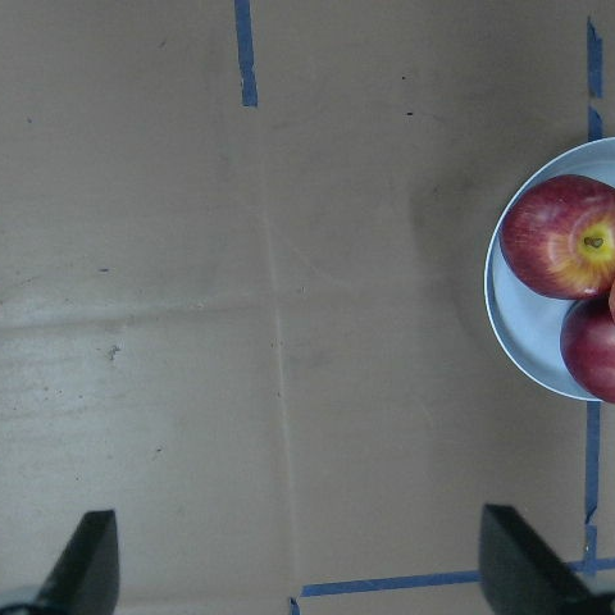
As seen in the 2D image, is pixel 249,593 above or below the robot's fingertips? Pixel 249,593 appears below the robot's fingertips in the 2D image.
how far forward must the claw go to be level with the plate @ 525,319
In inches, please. 10.5 in along the approach axis.
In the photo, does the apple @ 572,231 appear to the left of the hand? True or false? False
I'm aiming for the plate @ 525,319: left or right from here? That's right.
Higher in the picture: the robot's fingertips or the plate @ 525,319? In the picture, the plate @ 525,319 appears higher than the robot's fingertips.
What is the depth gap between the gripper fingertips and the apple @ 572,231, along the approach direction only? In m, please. It's 0.201 m.
